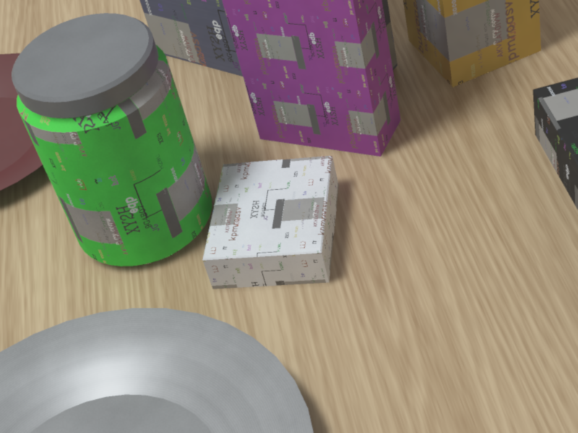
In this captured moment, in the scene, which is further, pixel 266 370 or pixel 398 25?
pixel 398 25

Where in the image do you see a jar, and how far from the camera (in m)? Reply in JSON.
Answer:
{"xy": [113, 138], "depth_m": 0.609}

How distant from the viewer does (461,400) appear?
56.4 cm

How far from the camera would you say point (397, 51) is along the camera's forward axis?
0.790 meters

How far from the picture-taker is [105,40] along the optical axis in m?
0.625

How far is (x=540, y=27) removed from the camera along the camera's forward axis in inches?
29.31

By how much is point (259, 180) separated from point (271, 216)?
0.116 feet

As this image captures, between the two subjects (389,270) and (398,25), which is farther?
(398,25)

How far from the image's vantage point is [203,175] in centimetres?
68.6

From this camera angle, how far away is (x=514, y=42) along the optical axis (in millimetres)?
745

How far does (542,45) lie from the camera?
30.03 inches

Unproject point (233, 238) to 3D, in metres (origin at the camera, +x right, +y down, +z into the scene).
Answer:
(-0.032, 0.013, 0.644)

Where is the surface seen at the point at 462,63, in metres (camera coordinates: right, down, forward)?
(0.115, -0.102, 0.738)

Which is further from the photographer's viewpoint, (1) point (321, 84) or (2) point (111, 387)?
(1) point (321, 84)

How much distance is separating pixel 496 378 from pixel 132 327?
0.661 ft

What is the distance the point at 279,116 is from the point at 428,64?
121 millimetres

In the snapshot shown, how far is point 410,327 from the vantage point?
60.5 cm

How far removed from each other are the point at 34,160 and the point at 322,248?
0.782 feet
